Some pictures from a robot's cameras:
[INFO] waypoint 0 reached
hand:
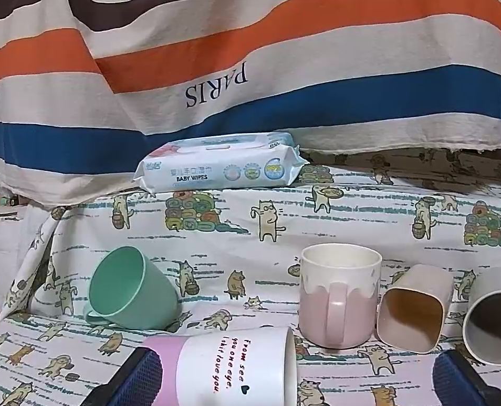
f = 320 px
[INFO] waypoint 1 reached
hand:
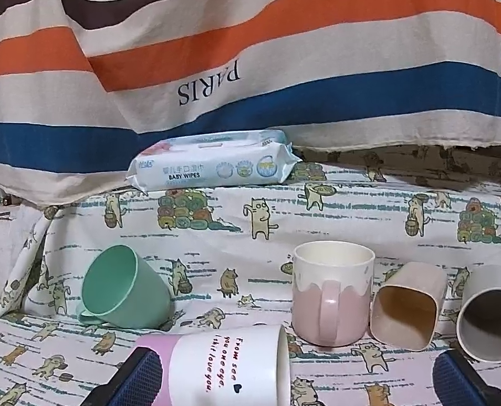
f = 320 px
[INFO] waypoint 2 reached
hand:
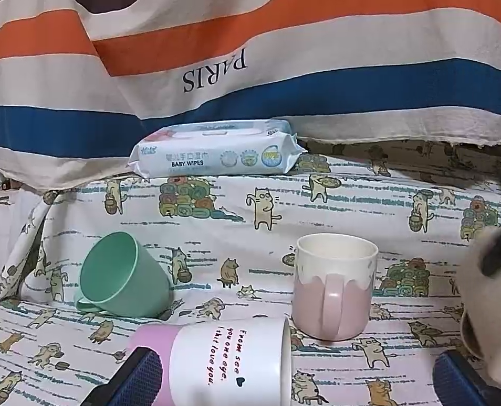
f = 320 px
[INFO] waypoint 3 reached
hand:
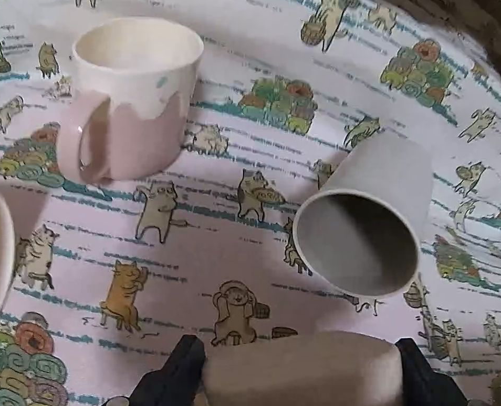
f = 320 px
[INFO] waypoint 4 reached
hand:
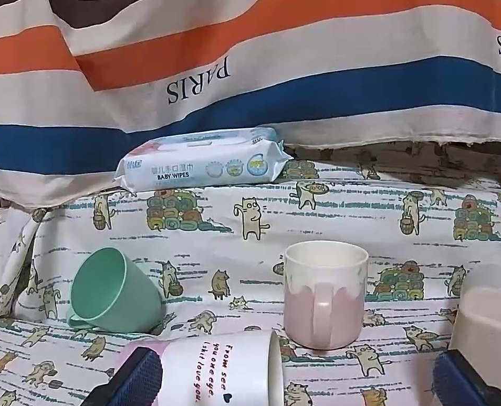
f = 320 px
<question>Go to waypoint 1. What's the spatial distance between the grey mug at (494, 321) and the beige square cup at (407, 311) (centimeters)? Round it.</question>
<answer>11</answer>
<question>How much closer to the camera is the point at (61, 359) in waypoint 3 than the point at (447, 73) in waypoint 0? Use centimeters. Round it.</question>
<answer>19</answer>
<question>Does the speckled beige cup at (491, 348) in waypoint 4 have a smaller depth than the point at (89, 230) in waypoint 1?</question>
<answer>yes</answer>
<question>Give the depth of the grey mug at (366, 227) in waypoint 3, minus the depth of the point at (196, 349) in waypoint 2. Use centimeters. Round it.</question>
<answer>7</answer>
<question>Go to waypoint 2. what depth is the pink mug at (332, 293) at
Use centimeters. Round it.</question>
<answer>27</answer>
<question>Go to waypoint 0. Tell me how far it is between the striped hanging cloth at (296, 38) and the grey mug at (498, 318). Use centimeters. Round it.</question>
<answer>45</answer>
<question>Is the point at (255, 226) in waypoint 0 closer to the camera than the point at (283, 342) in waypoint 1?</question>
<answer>no</answer>
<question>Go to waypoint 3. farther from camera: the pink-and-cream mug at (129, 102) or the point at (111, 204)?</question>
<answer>point at (111, 204)</answer>
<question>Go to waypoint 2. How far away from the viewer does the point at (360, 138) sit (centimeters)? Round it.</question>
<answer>43</answer>
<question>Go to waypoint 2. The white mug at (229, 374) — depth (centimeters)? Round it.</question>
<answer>16</answer>
